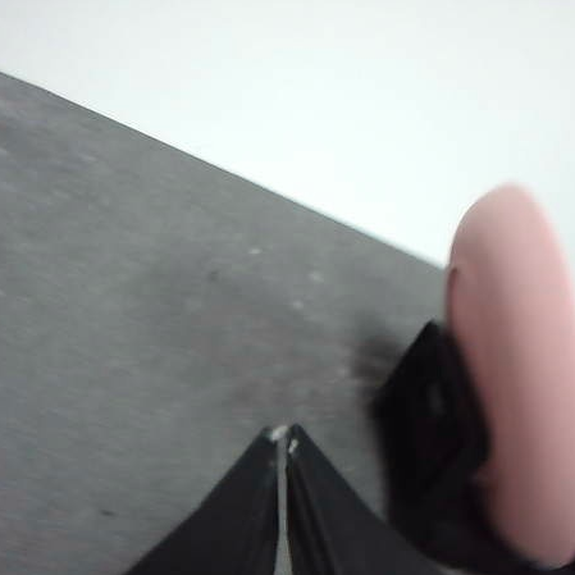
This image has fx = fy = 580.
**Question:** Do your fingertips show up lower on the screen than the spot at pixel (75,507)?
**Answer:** no

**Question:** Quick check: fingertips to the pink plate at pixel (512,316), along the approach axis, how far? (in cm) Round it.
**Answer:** 13

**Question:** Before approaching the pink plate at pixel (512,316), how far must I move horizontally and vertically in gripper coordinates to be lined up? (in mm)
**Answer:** right: 98 and down: 22

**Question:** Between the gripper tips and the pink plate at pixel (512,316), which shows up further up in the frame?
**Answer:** the pink plate at pixel (512,316)

